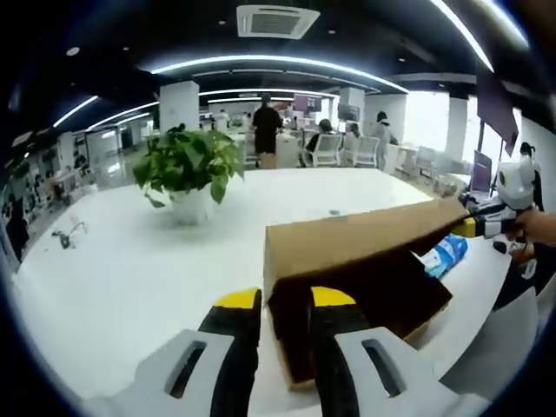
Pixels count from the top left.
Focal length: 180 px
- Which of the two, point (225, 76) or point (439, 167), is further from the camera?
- point (225, 76)
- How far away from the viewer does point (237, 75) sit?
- 14.4 ft
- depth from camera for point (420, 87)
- 11.0 ft
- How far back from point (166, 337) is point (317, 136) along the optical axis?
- 7.7 ft
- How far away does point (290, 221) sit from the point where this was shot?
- 1.9 ft
